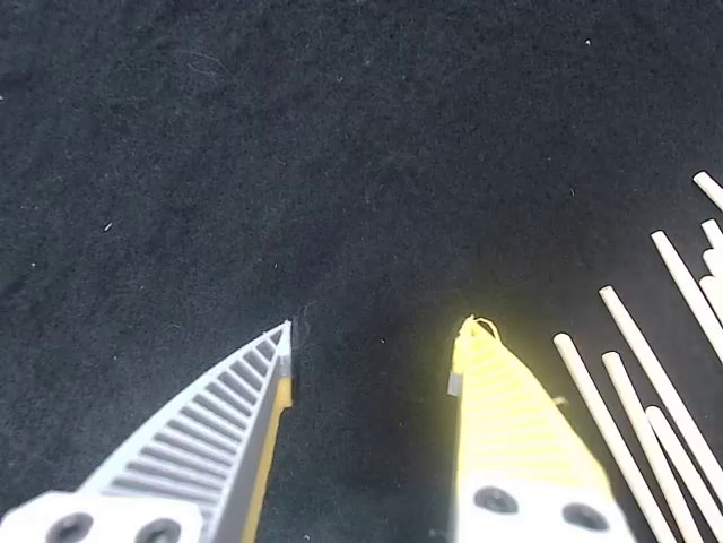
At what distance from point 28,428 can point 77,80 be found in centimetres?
11.4

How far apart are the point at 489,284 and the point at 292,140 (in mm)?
86

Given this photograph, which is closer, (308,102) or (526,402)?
(526,402)

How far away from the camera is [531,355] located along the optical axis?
0.183 meters

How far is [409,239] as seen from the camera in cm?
18.1

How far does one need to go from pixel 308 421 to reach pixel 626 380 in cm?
11.5

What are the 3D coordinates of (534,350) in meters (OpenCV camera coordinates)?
(0.066, 0.030, 0.183)

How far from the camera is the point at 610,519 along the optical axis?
74mm

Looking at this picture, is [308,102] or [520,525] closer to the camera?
[520,525]

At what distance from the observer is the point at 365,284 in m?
0.178

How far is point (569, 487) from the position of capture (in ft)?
0.264

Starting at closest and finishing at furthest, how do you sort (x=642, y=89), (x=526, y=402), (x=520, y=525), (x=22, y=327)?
1. (x=520, y=525)
2. (x=526, y=402)
3. (x=22, y=327)
4. (x=642, y=89)

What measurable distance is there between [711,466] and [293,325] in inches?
6.34

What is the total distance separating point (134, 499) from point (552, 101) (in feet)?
0.609

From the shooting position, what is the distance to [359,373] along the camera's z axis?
175 mm

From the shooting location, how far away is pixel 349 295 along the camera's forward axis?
0.581 ft

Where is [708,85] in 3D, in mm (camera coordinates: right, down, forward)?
(140, -70, 199)

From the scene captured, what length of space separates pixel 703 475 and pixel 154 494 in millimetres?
201

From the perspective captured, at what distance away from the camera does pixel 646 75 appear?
0.197 meters

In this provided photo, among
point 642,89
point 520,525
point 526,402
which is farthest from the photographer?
point 642,89

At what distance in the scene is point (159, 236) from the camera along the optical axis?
0.172m

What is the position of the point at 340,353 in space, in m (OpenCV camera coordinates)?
(-0.003, 0.030, 0.175)
